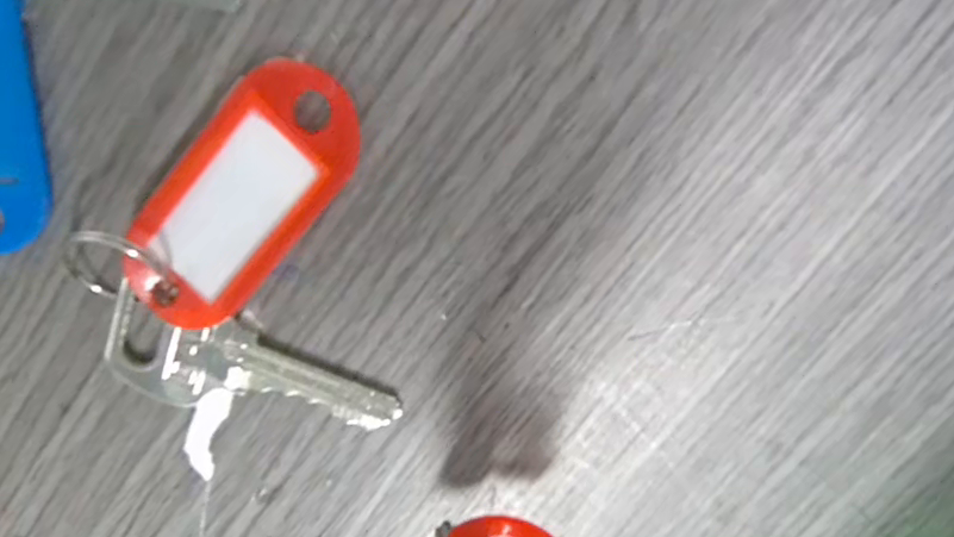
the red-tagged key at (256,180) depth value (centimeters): 13
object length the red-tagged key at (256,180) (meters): 0.05
